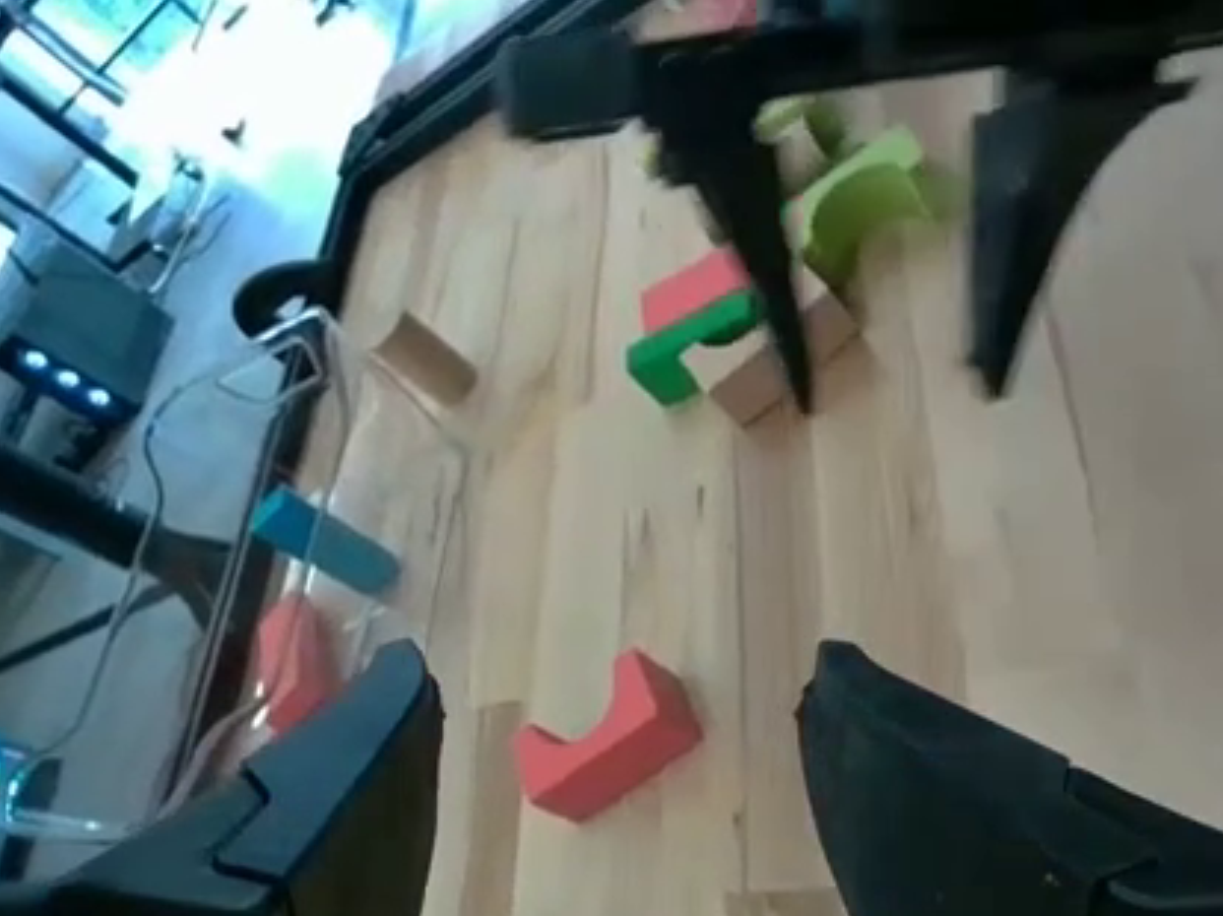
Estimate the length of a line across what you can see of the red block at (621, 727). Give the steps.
Actual span ≈ 6.7 cm
Edges: (528, 798), (679, 684)
Span in the image = sqrt((679 - 528)^2 + (798 - 684)^2) = 189 px
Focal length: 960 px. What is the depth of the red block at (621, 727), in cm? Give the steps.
Depth = focal length * actual span / span in the image = 960 * 6.7 / 189 = 34.0 cm
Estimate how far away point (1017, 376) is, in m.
0.325
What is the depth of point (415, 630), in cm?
47.7
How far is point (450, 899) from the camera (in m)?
0.382
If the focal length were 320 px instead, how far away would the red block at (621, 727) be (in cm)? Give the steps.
Depth = focal length * actual span / span in the image = 320 * 6.7 / 189 = 11.3 cm
